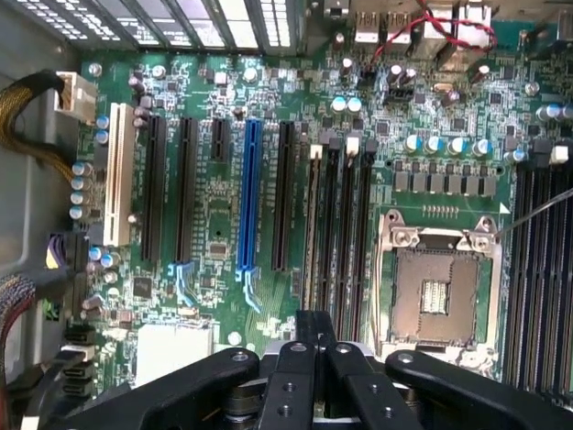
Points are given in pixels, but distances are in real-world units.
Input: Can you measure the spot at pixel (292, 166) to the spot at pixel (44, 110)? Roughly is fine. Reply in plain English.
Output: The direct distance between the spot at pixel (292, 166) and the spot at pixel (44, 110) works out to 15 cm.
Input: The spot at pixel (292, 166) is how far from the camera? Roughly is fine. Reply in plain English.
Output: The camera is separated from the spot at pixel (292, 166) by 22 cm.
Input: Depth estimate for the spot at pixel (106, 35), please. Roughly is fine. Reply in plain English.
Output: The scene depth at the spot at pixel (106, 35) is 21 cm.
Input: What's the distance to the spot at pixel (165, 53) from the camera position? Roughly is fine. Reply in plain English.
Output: The spot at pixel (165, 53) lies at roughly 23 cm from the camera.
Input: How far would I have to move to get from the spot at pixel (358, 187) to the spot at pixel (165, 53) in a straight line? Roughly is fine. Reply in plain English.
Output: The distance from the spot at pixel (358, 187) to the spot at pixel (165, 53) is 15 cm.
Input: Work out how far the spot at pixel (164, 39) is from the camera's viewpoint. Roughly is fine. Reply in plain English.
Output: From where the picture was taken, the spot at pixel (164, 39) is about 22 cm away.
